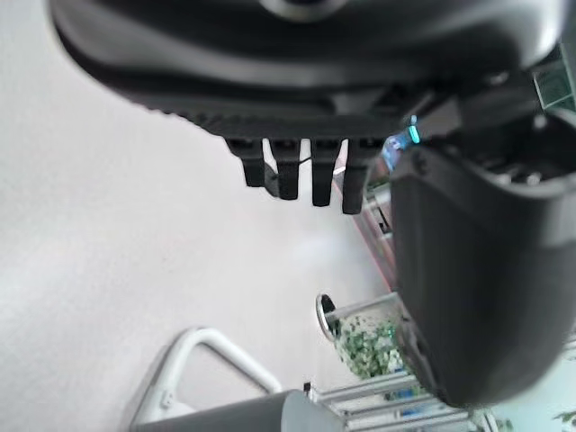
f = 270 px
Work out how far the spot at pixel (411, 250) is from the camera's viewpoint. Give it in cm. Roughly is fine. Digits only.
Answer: 7
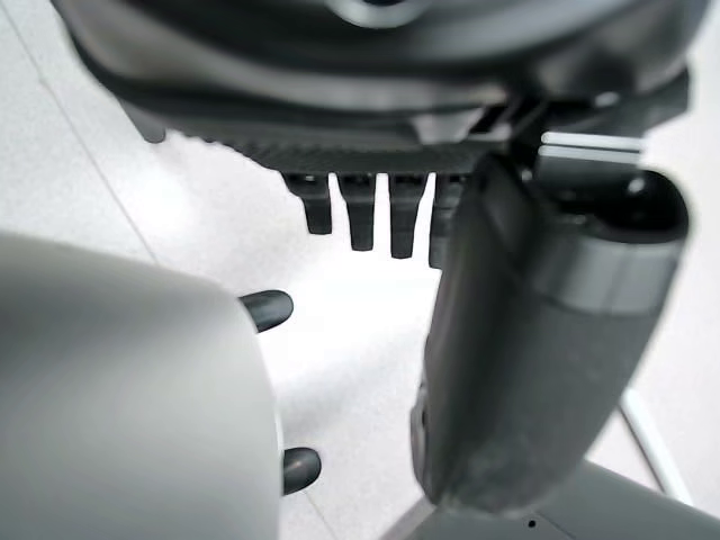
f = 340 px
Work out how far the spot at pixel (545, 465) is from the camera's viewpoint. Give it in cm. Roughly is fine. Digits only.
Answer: 7
